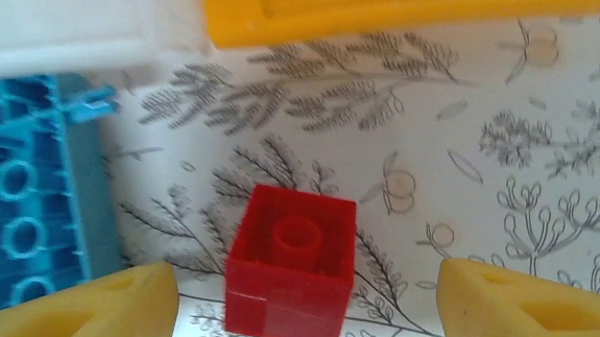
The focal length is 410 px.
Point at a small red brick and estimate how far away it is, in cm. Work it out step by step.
Position in the image: (291, 266)
Opposite edges: (229, 255), (354, 279)
Size in the image = sqrt((354 - 229)^2 + (279 - 255)^2) = 127 px
Actual size ≈ 3.1 cm
Distance = focal length * actual size / size in the image = 410 * 3.1 / 127 = 10.0 cm
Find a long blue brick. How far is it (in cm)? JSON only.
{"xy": [23, 209], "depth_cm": 11.3}
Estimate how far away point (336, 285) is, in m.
0.098
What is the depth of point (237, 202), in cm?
13.1
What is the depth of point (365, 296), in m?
0.124
